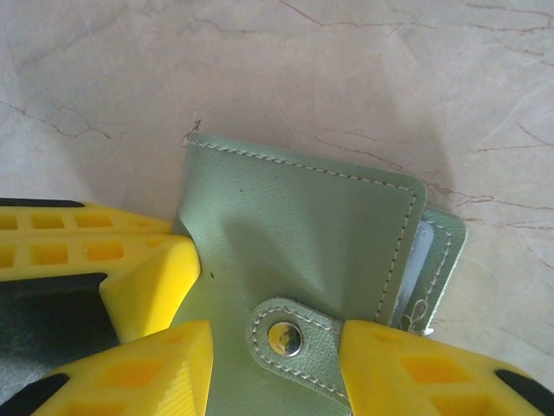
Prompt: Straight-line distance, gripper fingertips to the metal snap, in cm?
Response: roughly 0.4 cm

